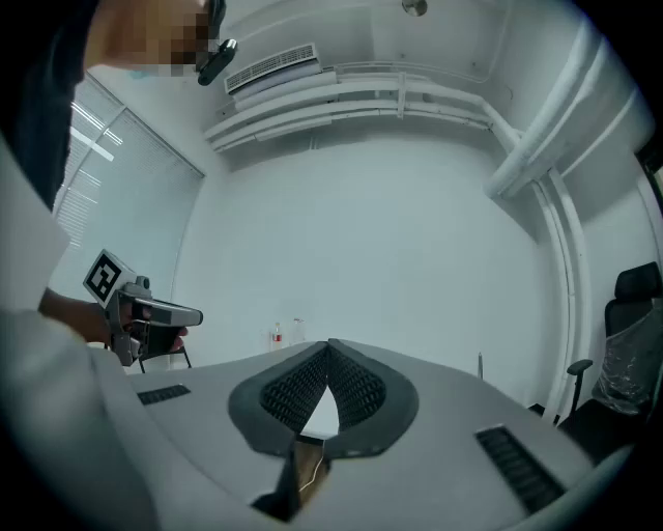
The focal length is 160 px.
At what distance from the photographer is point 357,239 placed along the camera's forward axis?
3.700 feet

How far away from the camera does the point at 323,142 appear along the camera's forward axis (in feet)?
4.778

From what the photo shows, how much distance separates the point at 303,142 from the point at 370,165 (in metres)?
0.867

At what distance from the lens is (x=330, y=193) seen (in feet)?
4.144

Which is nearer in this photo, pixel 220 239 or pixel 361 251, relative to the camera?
pixel 361 251

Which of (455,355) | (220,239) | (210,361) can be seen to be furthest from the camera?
(220,239)

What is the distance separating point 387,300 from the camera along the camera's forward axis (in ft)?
3.250

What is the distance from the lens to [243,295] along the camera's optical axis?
3.885 feet

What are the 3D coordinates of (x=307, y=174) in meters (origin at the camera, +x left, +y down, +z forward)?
(0.233, -0.829, 1.369)

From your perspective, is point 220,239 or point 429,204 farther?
point 220,239

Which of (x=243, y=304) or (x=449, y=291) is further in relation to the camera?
(x=243, y=304)

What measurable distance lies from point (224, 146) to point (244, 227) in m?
1.094

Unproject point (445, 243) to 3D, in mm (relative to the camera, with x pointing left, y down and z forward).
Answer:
(-841, -138, 1000)

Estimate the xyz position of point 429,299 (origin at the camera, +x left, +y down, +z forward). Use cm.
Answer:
(-65.5, 25.0, 93.7)

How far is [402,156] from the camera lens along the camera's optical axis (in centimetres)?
124.6

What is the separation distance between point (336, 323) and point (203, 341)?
4.237 ft

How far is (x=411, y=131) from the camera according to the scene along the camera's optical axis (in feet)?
4.305

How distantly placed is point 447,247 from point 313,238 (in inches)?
39.65

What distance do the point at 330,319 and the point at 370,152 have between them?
152.2 cm

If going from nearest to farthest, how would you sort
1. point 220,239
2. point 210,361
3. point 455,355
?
point 455,355, point 210,361, point 220,239

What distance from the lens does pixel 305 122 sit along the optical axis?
124.7 cm

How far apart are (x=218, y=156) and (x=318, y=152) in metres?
1.237

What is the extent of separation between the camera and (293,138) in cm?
157.7
